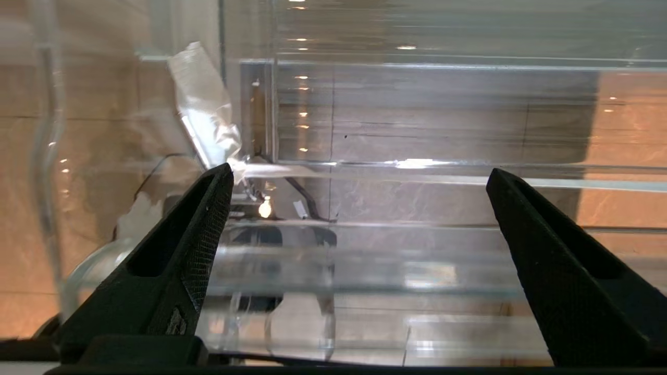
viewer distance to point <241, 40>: 28.3 cm
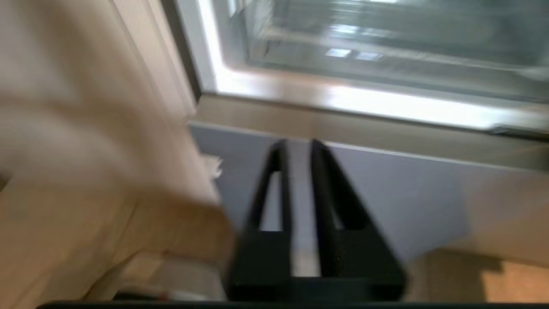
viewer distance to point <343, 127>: 41.9 cm
